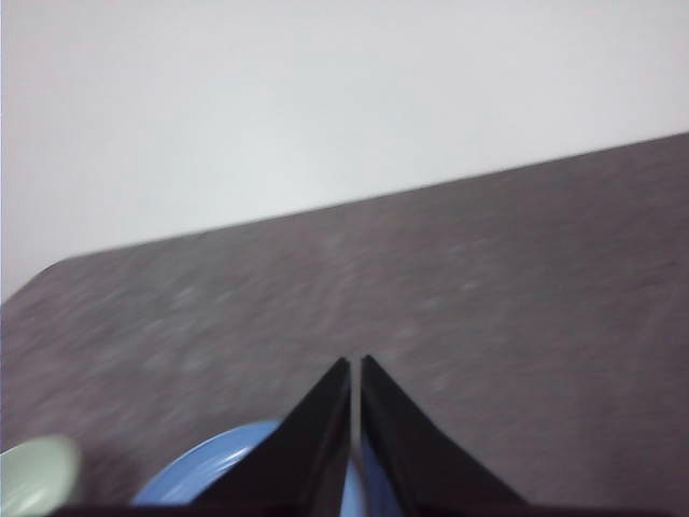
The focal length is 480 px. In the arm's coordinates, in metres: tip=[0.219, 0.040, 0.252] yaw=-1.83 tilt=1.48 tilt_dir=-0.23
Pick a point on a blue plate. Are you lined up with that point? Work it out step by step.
Blue plate: at (205, 475)
Spot straight below the gripper: below the image
Gap right in the image ≈ -0.203 m
Gap up in the image ≈ 0.184 m
Image right, in the arm's axes = (cos(yaw), sin(yaw)) = (cos(-1.83), sin(-1.83)) = (-0.256, -0.967)
Image up, in the arm's axes = (-sin(yaw), cos(yaw)) = (0.967, -0.256)
Move = gap right × image right + gap up × image up = -0.203 × (-0.256, -0.967) + 0.184 × (0.967, -0.256) = (0.230, 0.149) m
New position = tip + move = (0.219, 0.040) + (0.230, 0.149) = (0.449, 0.189) m
Distance to move = √(0.230² + 0.149²) = 0.274 m
Lined up (within 0.02 m)? 0.274 ≥ 0.02, so no
